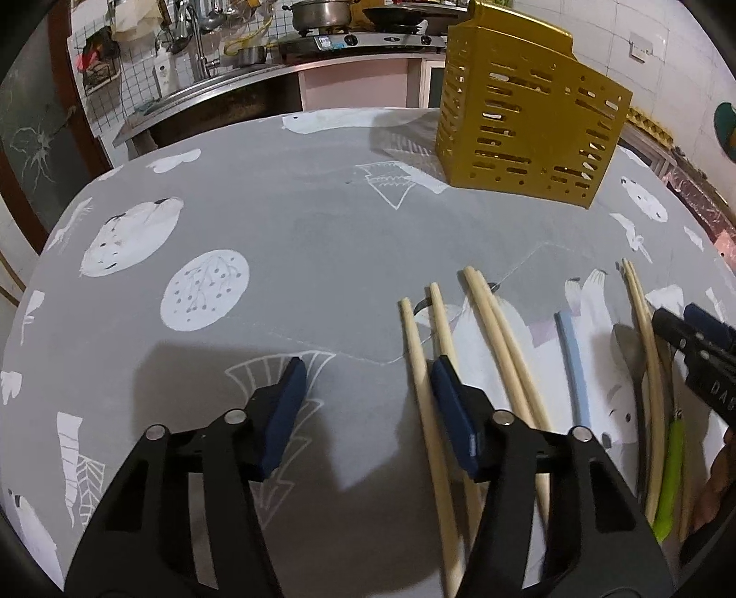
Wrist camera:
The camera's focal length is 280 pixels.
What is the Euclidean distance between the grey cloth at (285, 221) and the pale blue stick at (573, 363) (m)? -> 0.192 m
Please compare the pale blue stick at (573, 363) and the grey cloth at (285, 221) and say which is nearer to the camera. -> The pale blue stick
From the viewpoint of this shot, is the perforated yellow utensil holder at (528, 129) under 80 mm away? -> No
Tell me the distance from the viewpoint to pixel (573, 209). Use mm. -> 198 mm
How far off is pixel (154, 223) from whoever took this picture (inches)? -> 7.3 in
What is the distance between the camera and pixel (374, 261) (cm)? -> 15.8 cm
